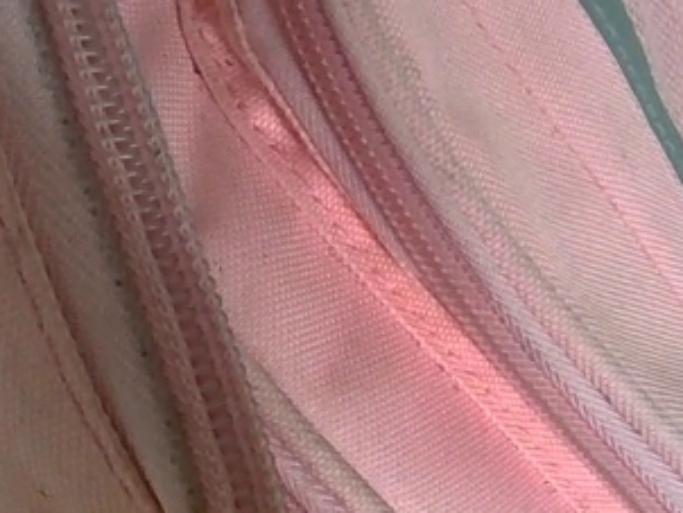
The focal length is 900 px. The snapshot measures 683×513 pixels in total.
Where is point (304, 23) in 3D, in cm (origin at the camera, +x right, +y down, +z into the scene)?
(-0.4, -2.5, 9.8)

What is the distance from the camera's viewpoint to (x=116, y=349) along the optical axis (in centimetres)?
8.0

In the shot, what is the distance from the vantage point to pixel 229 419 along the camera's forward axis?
80 millimetres

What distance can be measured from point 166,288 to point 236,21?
0.115 ft

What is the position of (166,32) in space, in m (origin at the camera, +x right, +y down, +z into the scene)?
(-0.019, -0.024, 0.098)

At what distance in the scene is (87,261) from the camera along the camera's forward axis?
0.080 metres

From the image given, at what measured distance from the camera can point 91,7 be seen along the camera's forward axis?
0.080 m

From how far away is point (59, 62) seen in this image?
0.261ft

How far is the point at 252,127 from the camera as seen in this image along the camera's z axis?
10.1 cm

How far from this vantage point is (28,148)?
0.080 metres

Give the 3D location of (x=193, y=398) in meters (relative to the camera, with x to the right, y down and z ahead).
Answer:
(-0.013, 0.013, 0.079)

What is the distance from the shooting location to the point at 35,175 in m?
0.080

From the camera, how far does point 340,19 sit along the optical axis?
98mm
